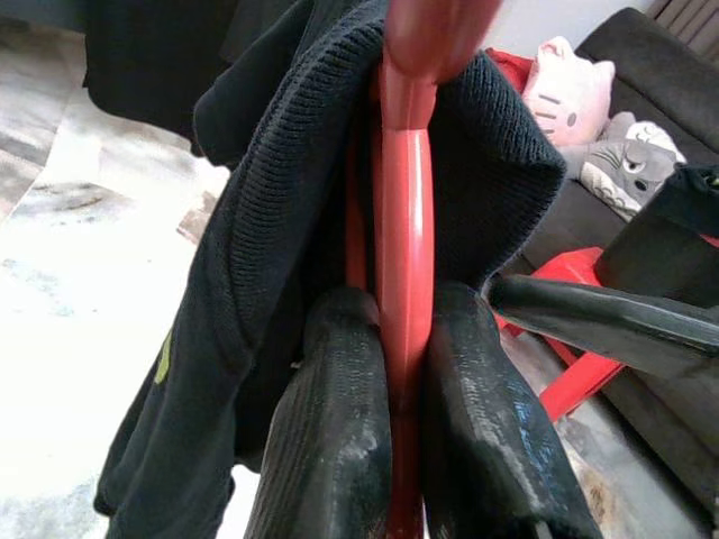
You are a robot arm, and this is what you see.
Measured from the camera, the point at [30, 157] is 103.8 centimetres away.
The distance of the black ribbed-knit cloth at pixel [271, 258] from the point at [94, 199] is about 114.1 centimetres.
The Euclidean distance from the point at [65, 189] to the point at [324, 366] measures 118.8 centimetres.
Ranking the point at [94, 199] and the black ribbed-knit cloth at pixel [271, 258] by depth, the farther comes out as the point at [94, 199].
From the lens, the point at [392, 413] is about 7.5 centimetres away.
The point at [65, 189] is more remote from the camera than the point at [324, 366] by 95.9 centimetres.
